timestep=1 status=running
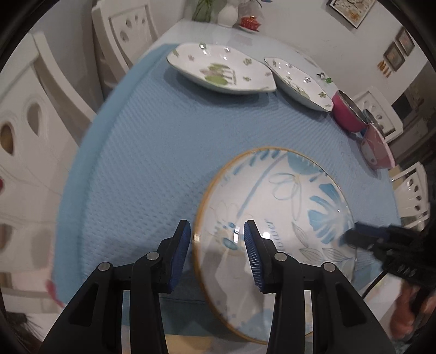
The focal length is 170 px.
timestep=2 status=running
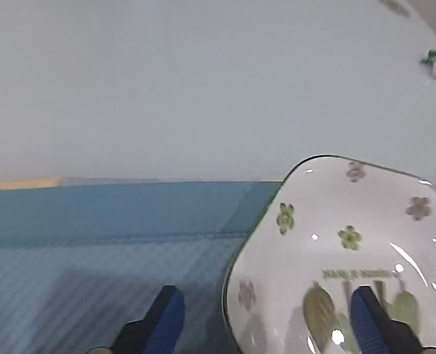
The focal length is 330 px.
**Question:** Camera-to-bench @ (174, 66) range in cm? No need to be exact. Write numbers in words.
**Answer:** Twenty-six centimetres

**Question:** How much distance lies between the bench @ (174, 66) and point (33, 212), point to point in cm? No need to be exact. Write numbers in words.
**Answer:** Sixteen centimetres

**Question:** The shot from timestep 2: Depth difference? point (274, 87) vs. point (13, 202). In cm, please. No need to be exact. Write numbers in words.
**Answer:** Eleven centimetres

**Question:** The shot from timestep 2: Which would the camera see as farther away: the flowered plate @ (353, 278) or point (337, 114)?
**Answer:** Point (337, 114)

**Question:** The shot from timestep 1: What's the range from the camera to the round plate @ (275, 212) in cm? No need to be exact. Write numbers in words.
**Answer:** Sixteen centimetres

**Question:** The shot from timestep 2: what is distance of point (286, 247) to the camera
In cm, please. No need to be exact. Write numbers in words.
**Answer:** Seventeen centimetres

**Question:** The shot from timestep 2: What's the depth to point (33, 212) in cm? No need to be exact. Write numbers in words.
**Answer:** Sixteen centimetres

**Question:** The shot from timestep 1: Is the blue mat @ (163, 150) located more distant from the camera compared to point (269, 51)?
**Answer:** No

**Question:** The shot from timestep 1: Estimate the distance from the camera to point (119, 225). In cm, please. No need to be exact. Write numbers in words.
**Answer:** Twelve centimetres

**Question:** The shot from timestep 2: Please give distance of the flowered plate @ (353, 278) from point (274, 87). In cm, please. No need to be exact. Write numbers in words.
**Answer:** Seventeen centimetres

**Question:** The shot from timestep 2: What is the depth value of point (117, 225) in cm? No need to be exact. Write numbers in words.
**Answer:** Seventeen centimetres

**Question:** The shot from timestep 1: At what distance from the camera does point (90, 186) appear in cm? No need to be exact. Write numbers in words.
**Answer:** Twelve centimetres

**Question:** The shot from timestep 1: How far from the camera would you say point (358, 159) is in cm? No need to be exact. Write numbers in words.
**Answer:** Twenty-eight centimetres

